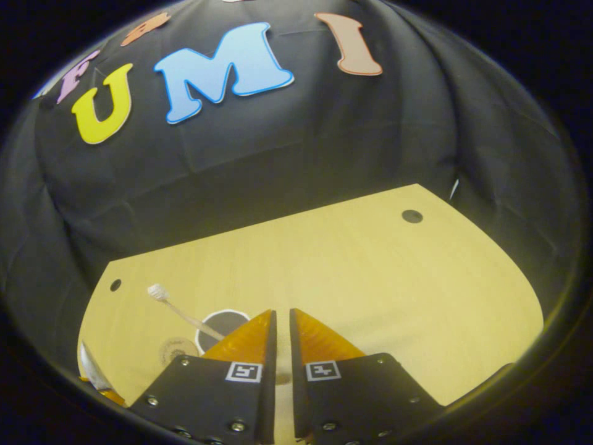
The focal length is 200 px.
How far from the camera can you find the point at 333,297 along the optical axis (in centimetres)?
32.7

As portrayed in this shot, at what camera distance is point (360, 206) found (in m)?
0.554

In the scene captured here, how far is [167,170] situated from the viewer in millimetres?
437

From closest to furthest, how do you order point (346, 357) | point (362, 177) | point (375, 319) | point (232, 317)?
point (346, 357)
point (232, 317)
point (375, 319)
point (362, 177)

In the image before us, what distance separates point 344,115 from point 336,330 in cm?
56.7

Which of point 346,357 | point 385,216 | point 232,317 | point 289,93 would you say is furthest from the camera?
point 385,216

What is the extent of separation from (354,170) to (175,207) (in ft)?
1.788

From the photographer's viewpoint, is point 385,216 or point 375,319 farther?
point 385,216

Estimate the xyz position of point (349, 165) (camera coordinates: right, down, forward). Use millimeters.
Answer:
(158, -190, 554)

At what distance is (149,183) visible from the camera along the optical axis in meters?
0.442

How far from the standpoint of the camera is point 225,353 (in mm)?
77

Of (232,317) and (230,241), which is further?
(230,241)

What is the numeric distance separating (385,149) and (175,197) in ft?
2.157

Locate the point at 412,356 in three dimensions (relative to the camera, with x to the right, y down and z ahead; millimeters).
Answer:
(181, 226, 193)

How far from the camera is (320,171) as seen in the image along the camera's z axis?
54.0cm

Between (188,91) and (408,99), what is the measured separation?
2.160 feet

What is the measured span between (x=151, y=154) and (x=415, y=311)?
71.4 cm

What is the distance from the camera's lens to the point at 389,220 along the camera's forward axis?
47.5 cm

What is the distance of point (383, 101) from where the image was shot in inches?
18.11

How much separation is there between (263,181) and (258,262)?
241mm

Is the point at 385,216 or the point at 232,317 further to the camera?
the point at 385,216

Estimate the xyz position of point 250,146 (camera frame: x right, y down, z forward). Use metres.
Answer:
(-0.112, -0.215, 0.455)

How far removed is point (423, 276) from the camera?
31.3 cm
